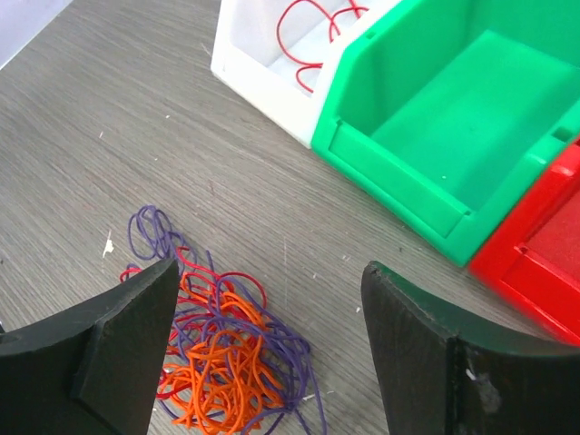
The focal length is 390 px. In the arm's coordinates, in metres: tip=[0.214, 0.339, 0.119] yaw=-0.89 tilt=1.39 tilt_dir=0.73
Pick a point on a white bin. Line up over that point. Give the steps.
White bin: at (251, 64)
Going straight down, the gripper lands at: (317, 332)
Gap right in the image ≈ -0.028 m
Gap up in the image ≈ 0.183 m
Image right, in the arm's axes = (cos(yaw), sin(yaw)) = (cos(-0.89), sin(-0.89)) = (0.629, -0.777)
Image up, in the arm's axes = (-sin(yaw), cos(yaw)) = (0.777, 0.629)
Move = gap right * image right + gap up * image up = -0.028 * (0.629, -0.777) + 0.183 * (0.777, 0.629) = (0.125, 0.137) m
Target = tip + move = (0.214, 0.339) + (0.125, 0.137) = (0.339, 0.476) m
Distance to move = sqrt(0.125^2 + 0.137^2) = 0.185 m
Lined up already (within 0.02 m)? 0.185 >= 0.02, so no
